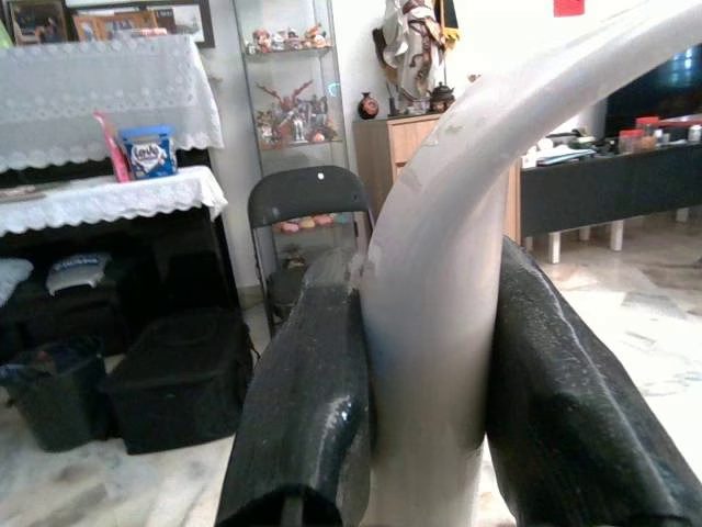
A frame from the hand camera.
- depth of the grey curved grip at (439, 318)
- That's 62 mm.
- depth of pixel (535, 307)
- That's 69 mm.
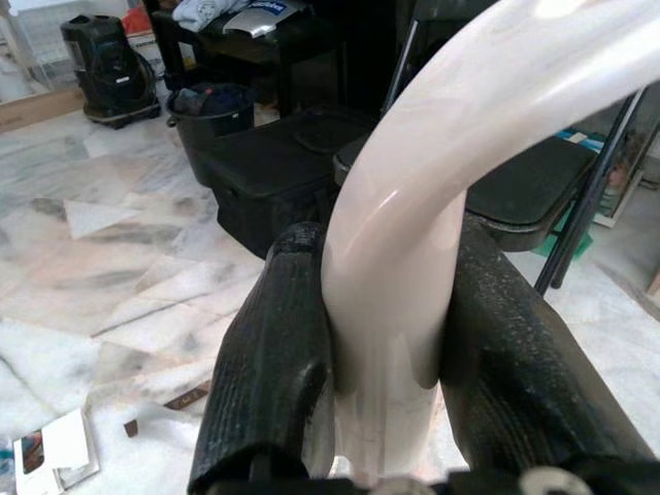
- depth of pixel (151, 452)
- That's 743 mm.
- depth of pixel (576, 314)
- That's 933 mm.
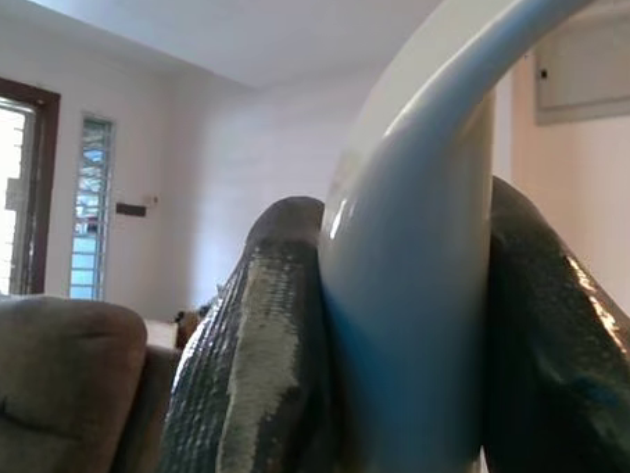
- depth of pixel (348, 253)
- That's 66 mm.
- depth of pixel (365, 359)
- That's 69 mm.
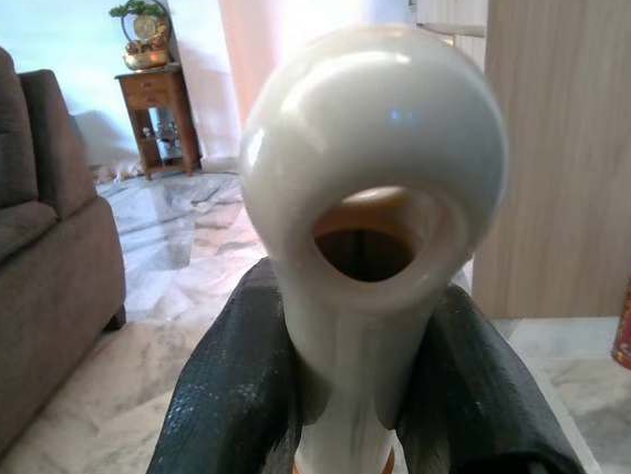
- depth of pixel (3, 269)
- That's 952 mm.
- depth of pixel (279, 321)
- That's 68 mm.
